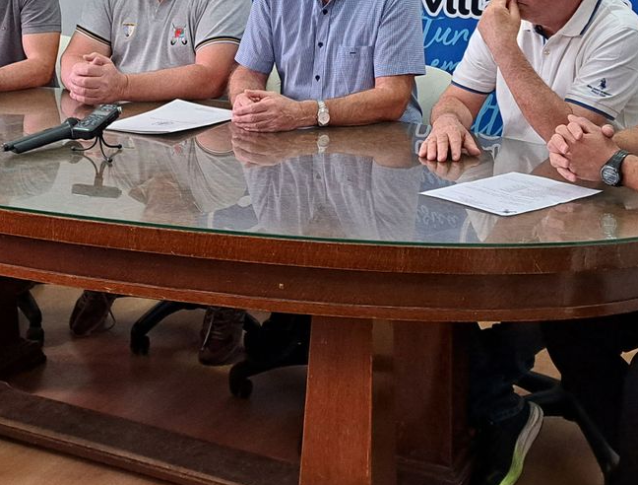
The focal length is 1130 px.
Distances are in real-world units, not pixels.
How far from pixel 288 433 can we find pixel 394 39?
1020 millimetres

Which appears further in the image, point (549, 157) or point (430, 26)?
point (430, 26)

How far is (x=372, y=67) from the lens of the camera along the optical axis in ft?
9.48

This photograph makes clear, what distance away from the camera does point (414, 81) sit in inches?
115

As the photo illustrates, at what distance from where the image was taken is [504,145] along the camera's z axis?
8.27 feet

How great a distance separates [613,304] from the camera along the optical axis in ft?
6.24

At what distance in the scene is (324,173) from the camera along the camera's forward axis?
220 centimetres

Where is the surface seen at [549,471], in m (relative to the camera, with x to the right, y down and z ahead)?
(0.54, 0.54, 2.84)

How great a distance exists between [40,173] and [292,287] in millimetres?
622

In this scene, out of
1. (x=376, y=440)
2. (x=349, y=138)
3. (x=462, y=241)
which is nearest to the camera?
(x=462, y=241)

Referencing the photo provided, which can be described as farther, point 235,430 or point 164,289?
point 235,430

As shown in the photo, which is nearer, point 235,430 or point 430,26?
point 235,430

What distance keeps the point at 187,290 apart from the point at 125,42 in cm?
166

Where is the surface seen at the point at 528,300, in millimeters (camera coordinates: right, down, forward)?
(323, 86, 1829)

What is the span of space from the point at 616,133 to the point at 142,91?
126 centimetres

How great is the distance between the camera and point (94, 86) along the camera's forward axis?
2.90 meters

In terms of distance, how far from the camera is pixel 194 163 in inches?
89.0

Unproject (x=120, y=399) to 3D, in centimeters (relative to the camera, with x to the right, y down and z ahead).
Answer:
(-54, 42, 307)

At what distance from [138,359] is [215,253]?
5.30 ft

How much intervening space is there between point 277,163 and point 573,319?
0.64 m

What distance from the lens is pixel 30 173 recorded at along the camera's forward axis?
215cm

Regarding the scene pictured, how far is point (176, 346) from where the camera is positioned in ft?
11.3

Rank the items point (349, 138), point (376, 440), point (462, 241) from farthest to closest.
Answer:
point (349, 138), point (376, 440), point (462, 241)
